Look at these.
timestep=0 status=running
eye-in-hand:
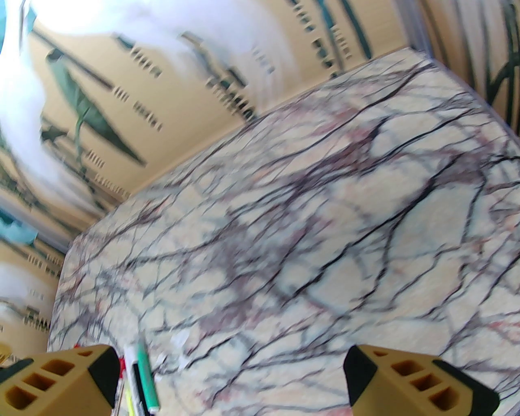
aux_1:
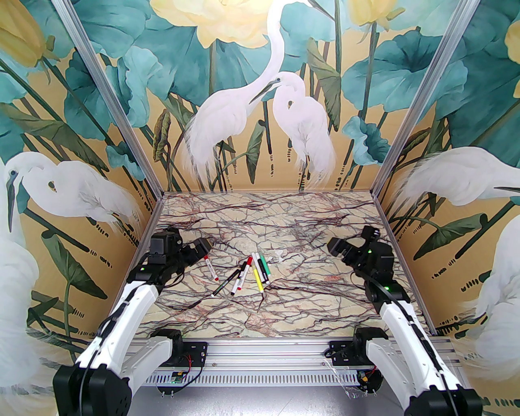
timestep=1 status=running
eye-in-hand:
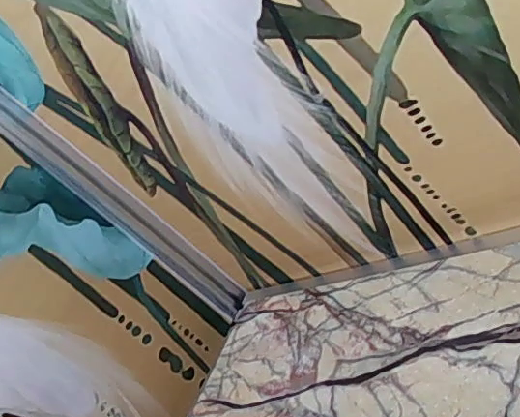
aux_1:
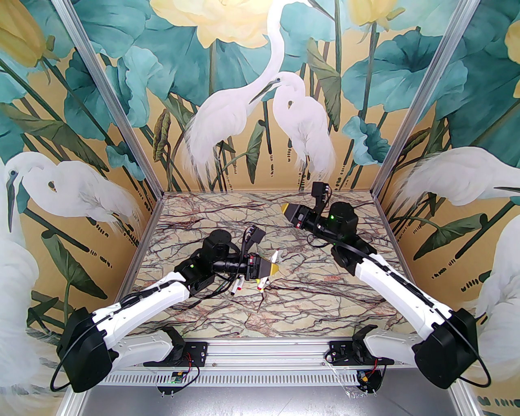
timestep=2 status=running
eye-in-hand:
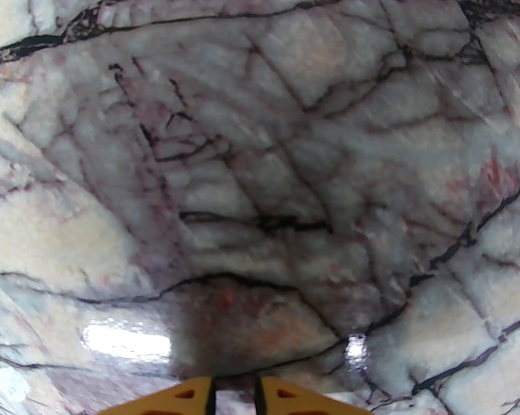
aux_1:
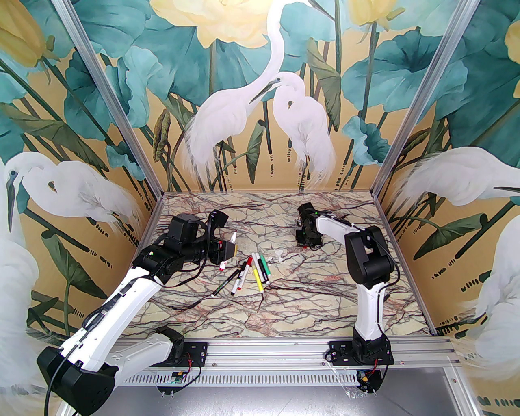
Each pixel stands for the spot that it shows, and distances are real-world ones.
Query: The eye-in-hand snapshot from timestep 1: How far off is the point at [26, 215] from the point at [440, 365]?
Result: 528 mm
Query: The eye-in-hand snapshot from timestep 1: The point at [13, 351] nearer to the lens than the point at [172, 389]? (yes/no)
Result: Yes
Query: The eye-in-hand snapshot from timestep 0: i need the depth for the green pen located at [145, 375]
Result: 318 mm
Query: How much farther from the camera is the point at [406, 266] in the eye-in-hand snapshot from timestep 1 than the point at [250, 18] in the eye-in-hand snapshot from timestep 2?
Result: 617 mm
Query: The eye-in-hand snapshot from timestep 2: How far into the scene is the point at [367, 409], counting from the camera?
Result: 98 mm
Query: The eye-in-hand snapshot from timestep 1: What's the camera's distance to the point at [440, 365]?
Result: 541 mm
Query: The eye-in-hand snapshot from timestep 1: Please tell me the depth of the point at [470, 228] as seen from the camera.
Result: 632 mm
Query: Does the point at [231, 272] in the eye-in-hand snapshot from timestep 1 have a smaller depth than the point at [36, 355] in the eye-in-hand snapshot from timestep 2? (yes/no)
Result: No
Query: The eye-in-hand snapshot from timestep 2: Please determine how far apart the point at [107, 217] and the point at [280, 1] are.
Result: 73 mm
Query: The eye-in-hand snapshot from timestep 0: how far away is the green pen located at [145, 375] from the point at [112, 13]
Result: 589 mm
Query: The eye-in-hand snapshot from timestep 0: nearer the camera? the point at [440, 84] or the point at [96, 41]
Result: The point at [440, 84]
